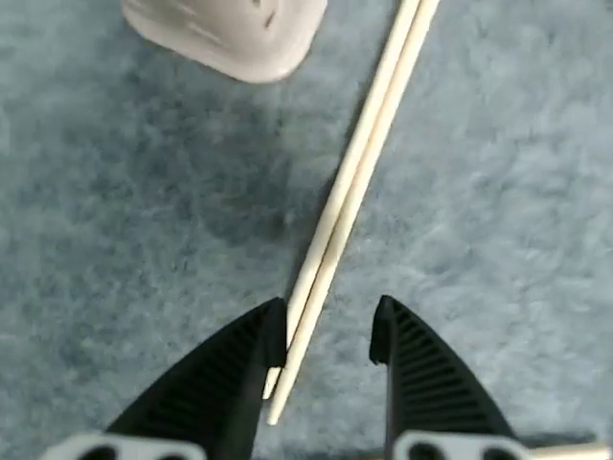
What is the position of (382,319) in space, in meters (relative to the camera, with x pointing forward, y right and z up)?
(0.115, 0.017, -0.024)

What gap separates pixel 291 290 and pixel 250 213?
3.2 centimetres

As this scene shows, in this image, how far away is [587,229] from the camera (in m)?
0.146

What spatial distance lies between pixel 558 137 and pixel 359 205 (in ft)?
0.231

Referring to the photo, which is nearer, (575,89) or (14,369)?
(575,89)

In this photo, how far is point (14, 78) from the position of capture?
0.163 metres

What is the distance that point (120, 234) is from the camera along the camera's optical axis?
6.38 inches

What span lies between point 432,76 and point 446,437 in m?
0.117

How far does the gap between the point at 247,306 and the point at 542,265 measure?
0.105 metres

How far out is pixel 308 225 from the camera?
0.512 ft

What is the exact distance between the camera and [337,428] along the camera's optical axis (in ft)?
0.516

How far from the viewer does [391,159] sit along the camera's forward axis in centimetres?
15.2

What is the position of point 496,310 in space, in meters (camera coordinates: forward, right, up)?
(0.150, 0.062, -0.028)

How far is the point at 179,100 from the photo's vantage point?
156 mm

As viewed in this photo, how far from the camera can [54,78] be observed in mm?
161

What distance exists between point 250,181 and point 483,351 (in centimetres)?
10.2

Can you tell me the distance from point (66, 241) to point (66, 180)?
2.3cm

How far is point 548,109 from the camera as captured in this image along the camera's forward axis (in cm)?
14.6

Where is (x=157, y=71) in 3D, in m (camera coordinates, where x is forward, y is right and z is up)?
(0.156, -0.058, 0.057)
